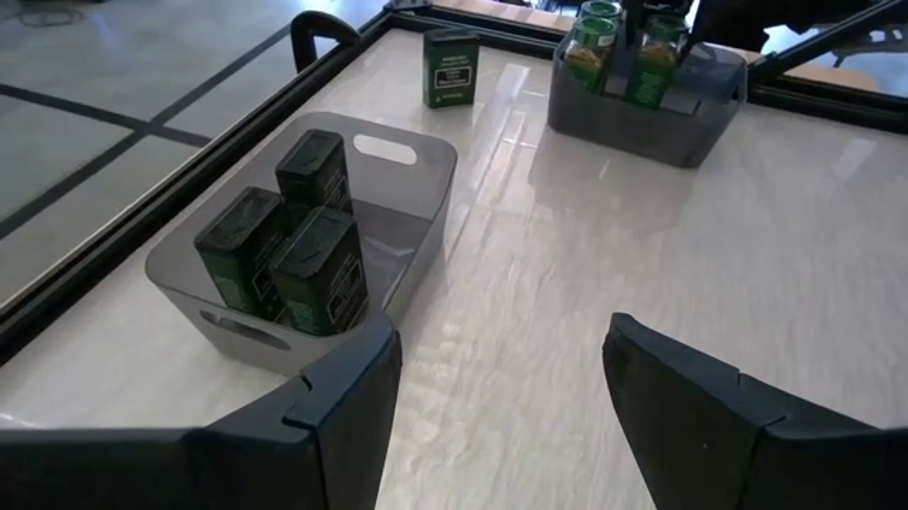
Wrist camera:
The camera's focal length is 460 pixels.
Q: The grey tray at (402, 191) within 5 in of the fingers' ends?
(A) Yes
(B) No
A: B
